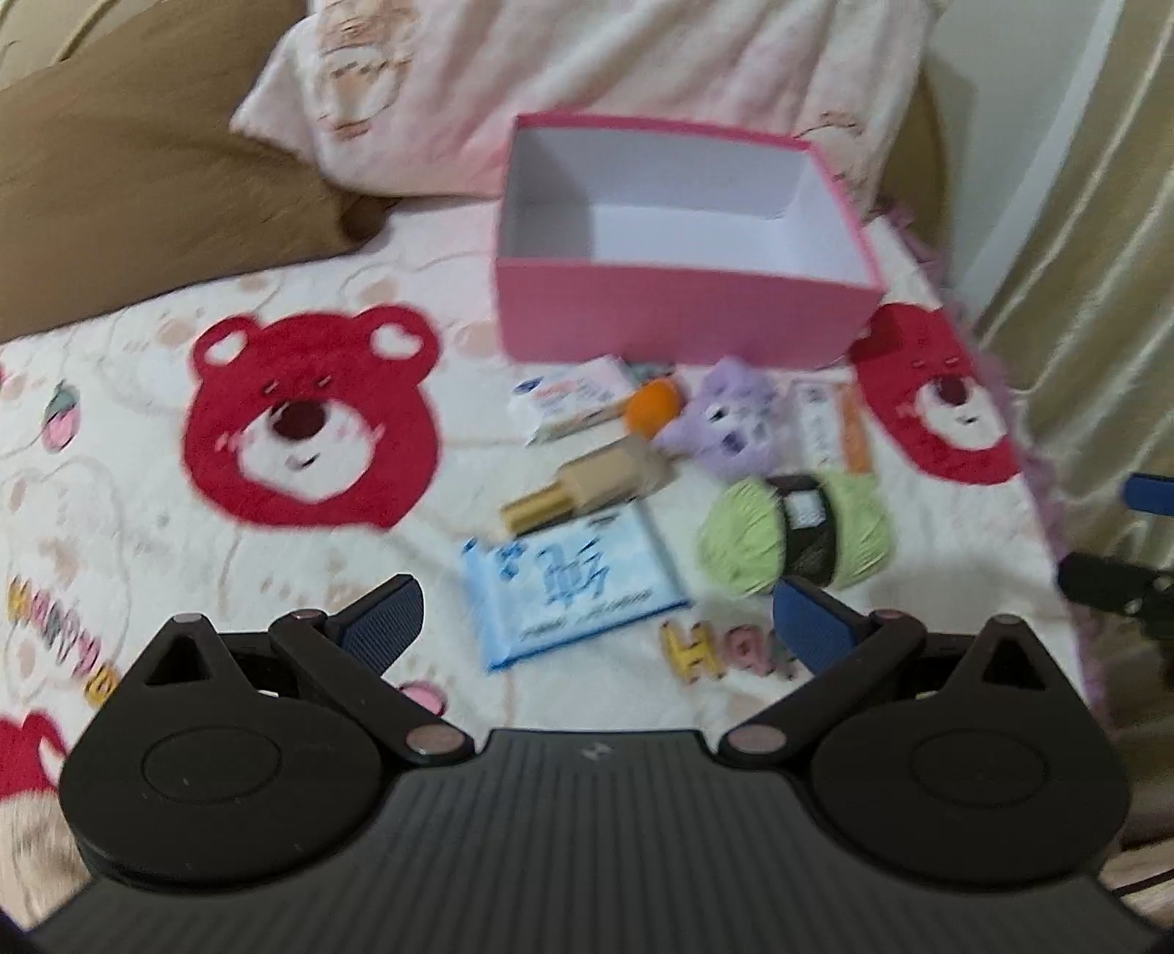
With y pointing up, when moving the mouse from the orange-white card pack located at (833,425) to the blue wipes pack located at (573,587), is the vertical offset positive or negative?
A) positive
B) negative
B
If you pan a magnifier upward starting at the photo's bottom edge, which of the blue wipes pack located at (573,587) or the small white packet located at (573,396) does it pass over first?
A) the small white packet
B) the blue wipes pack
B
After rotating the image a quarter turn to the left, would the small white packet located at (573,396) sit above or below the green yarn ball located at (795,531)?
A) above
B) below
B
